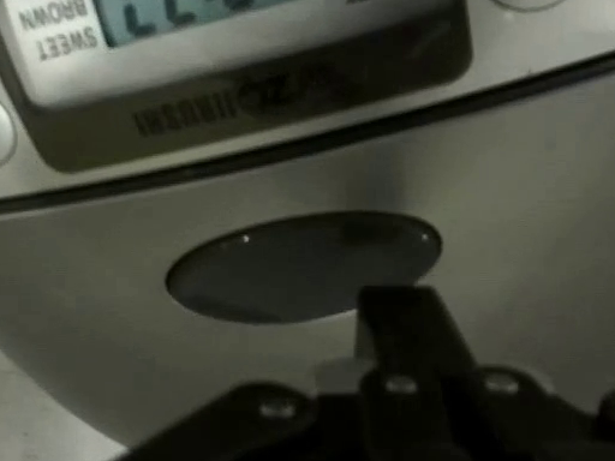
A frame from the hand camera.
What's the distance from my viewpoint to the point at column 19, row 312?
About 8.2 in
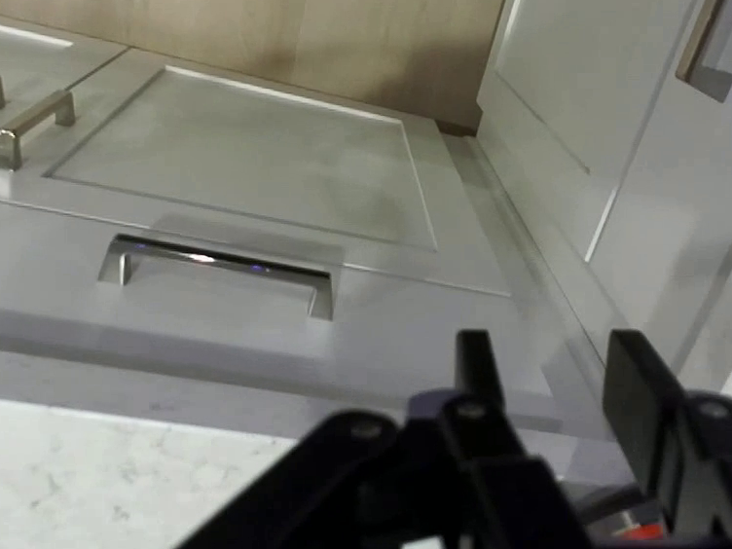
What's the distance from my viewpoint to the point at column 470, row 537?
About 4.0 in
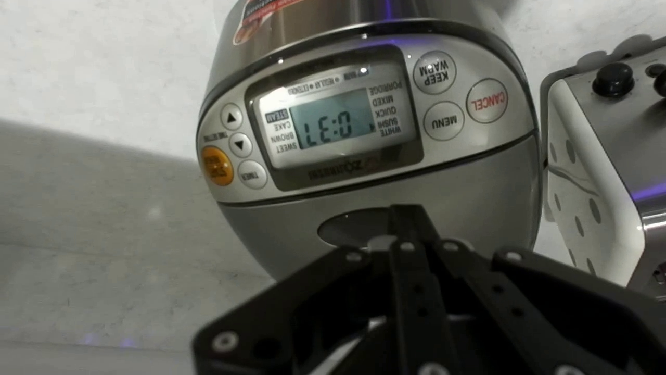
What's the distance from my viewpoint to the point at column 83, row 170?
About 19.4 in
